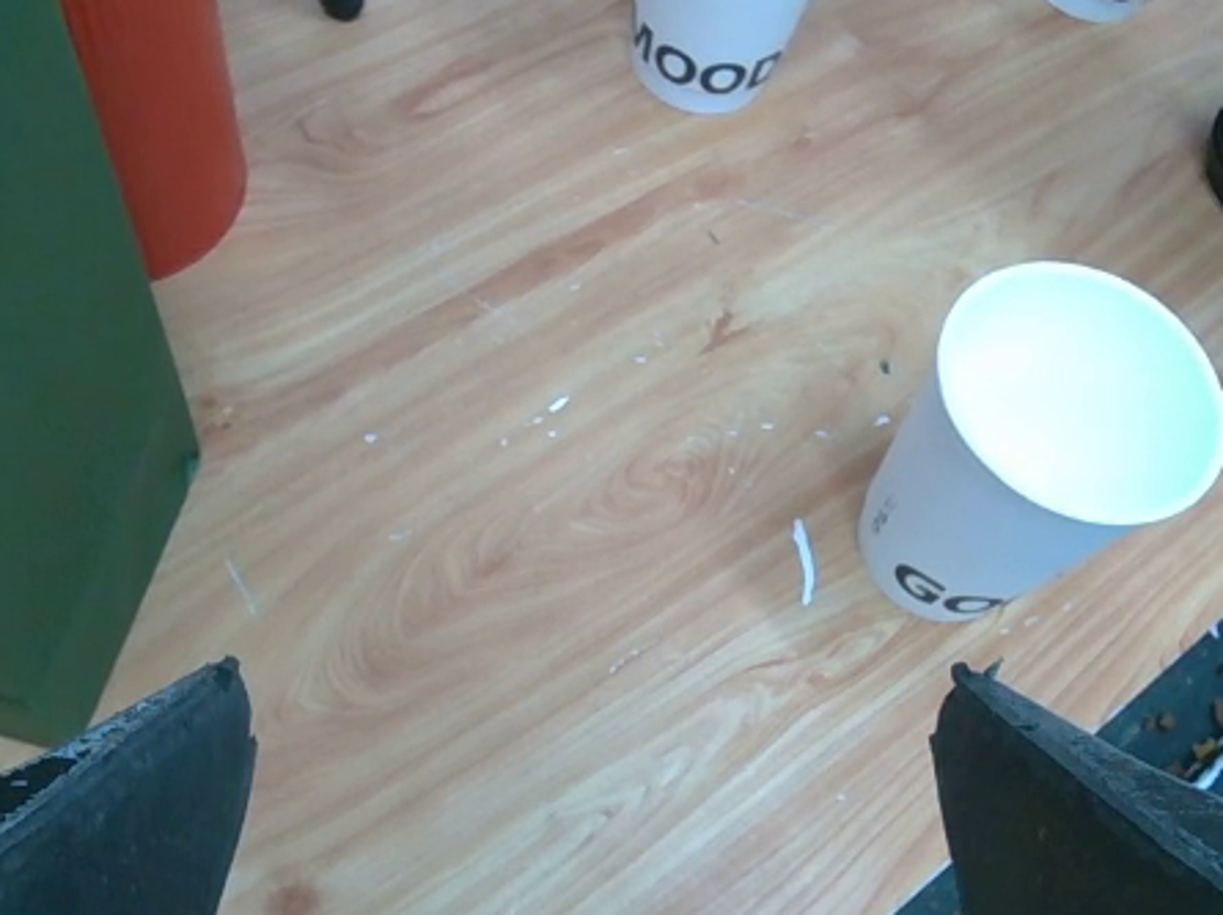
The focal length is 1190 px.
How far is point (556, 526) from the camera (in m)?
0.42
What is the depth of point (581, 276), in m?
0.47
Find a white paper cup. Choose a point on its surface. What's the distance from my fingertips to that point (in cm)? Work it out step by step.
Where the fingertips would meet: pixel (592, 691), depth ≈ 14.9 cm
White paper cup: pixel (1064, 432), depth ≈ 34.6 cm
Ahead = object depth − fingertip depth = 34.6 − 14.9 = 19.7 cm
Right of the fingertips ≈ 13.6 cm
Down from the fingertips ≈ -5.2 cm
Distance = √(ahead² + right² + down²) = √(19.7² + 13.6² + (-5.2)²) = 24.5 cm
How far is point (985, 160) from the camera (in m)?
0.53
